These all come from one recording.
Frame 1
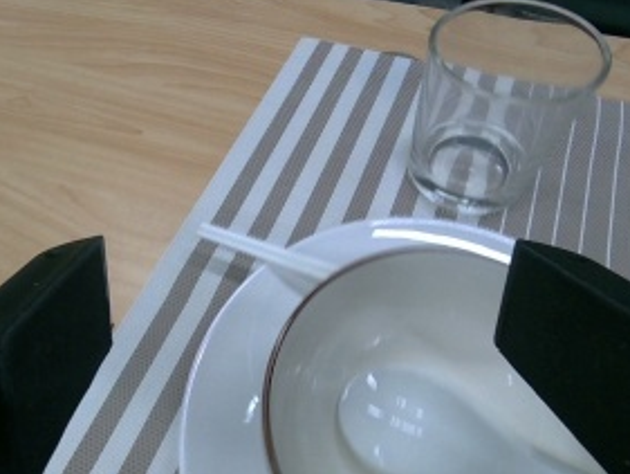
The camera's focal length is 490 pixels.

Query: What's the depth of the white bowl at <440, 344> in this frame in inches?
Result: 7.8
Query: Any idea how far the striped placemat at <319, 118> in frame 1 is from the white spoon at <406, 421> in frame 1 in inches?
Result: 7.7
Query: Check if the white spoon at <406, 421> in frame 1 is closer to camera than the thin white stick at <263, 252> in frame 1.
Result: yep
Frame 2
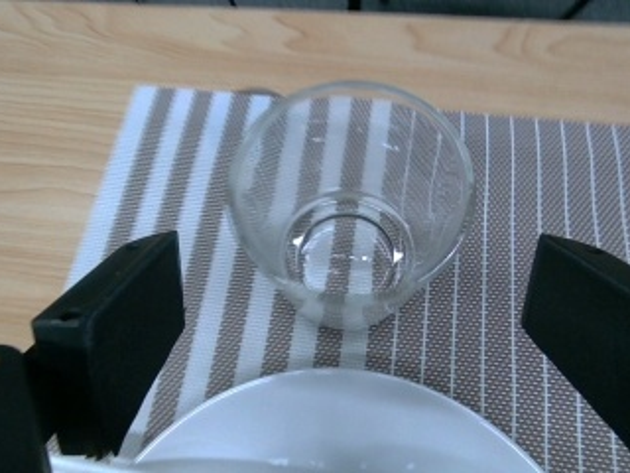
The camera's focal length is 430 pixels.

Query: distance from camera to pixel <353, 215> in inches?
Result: 7.8
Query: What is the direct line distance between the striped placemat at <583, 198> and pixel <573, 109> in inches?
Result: 2.1
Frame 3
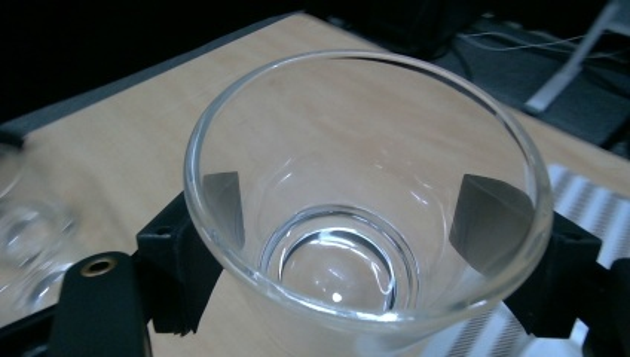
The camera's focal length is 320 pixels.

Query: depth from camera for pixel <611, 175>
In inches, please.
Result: 14.2
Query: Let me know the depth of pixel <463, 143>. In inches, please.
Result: 3.8
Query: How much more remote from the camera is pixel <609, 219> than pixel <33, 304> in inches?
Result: 2.8
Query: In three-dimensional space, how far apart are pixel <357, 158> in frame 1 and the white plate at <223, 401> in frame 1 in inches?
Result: 6.5
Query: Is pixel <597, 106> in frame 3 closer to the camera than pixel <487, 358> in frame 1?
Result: nope
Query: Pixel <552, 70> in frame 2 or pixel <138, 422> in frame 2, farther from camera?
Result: pixel <552, 70> in frame 2
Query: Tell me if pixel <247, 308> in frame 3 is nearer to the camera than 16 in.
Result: yep
